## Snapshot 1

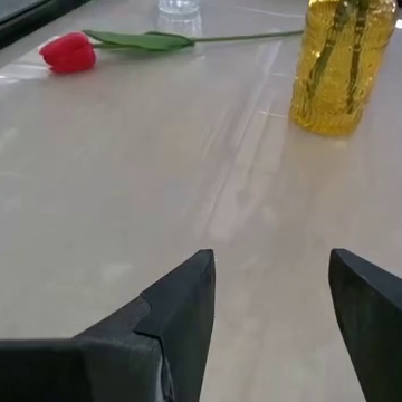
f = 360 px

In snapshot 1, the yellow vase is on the right.
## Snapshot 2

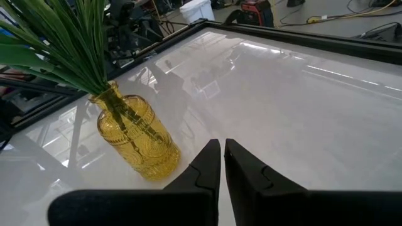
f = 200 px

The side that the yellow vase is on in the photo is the left.
